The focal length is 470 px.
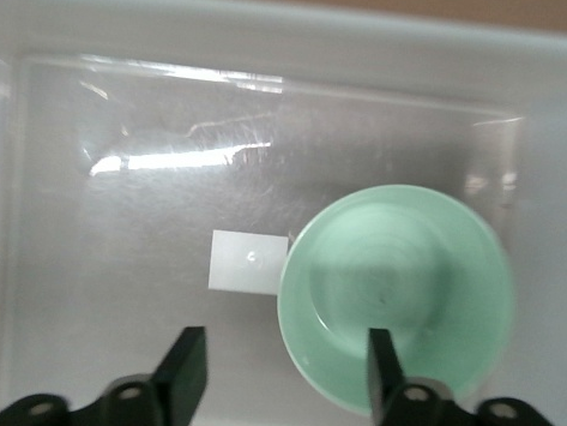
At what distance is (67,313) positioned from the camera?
0.942 feet

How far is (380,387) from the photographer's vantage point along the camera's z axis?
0.126 m

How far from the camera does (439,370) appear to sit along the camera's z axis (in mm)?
253

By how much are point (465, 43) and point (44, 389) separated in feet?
0.984

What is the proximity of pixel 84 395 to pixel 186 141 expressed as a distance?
16.6 cm

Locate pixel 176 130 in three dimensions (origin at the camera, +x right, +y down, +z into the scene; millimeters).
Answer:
(-61, -48, 272)

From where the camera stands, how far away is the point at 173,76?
0.268m

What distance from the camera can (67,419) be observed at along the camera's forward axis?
4.52 inches

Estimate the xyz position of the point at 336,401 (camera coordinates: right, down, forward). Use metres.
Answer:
(0.026, 0.091, 0.227)

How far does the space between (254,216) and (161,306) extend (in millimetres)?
78

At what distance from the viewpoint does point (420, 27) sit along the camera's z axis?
0.167 meters

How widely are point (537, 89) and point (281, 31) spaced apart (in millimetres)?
133

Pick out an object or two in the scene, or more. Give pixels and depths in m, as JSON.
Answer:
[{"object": "bowl", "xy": [398, 297], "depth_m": 0.280}, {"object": "white sticker", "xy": [247, 261], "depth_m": 0.280}]

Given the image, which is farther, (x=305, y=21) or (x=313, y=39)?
(x=313, y=39)

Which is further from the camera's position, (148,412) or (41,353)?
(41,353)

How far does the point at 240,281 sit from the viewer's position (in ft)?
0.924

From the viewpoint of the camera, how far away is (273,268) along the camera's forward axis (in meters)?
0.281

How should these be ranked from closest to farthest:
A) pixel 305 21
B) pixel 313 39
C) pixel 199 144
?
pixel 305 21
pixel 313 39
pixel 199 144
